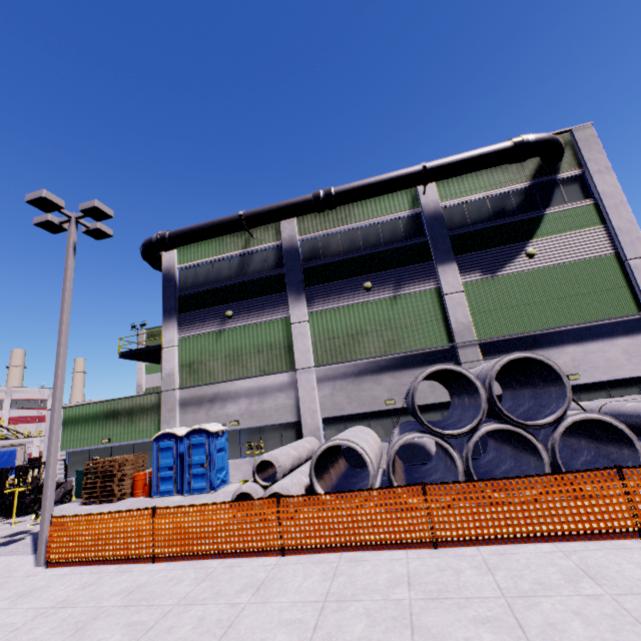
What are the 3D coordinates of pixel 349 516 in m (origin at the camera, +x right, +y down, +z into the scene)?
(0.57, 3.91, 6.40)

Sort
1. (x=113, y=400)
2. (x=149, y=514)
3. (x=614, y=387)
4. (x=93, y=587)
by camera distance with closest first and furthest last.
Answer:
(x=93, y=587), (x=149, y=514), (x=614, y=387), (x=113, y=400)

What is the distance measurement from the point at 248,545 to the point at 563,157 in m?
21.4

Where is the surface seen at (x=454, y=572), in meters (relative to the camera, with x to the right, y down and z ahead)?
(2.12, 3.99, 5.08)

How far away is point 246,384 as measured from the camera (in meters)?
17.4

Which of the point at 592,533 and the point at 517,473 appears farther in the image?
the point at 517,473

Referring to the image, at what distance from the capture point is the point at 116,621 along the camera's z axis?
16.4ft

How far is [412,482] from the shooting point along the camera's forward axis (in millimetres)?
10953

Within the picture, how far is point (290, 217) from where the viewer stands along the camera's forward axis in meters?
17.9

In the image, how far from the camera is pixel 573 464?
10.2 meters

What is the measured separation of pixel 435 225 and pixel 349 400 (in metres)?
10.1

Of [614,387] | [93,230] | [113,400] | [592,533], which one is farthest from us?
[113,400]

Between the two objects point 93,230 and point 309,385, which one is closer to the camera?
point 93,230

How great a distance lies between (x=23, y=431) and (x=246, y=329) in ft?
238

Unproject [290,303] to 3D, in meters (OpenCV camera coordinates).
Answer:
(-1.63, -0.91, 17.69)

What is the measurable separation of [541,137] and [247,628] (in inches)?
802

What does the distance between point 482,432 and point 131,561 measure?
9.13 m

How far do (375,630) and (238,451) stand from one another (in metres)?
13.9

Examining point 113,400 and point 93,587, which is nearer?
point 93,587

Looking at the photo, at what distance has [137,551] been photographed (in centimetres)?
791

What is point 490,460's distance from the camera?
12.2 metres

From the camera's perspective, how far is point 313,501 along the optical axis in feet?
21.8

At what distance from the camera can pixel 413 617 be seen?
13.6 feet
